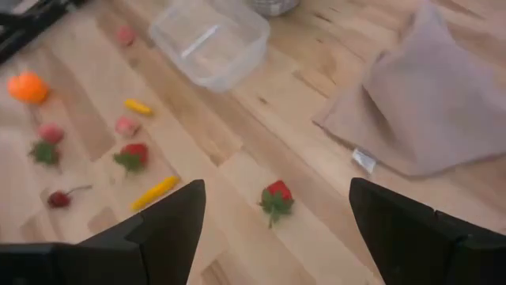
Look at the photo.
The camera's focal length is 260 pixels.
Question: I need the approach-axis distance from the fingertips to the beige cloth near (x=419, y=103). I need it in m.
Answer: Roughly 0.14 m ahead of the tips.

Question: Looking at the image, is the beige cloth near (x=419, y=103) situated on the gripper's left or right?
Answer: Right, that's it.

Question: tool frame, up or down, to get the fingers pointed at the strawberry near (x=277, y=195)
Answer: The gripper should go down.

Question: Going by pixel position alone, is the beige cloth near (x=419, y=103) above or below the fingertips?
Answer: In the picture, the beige cloth near (x=419, y=103) is above the fingertips.

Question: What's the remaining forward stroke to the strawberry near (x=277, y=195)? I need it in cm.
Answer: 13 cm.

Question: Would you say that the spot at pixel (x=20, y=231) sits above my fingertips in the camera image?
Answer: No.

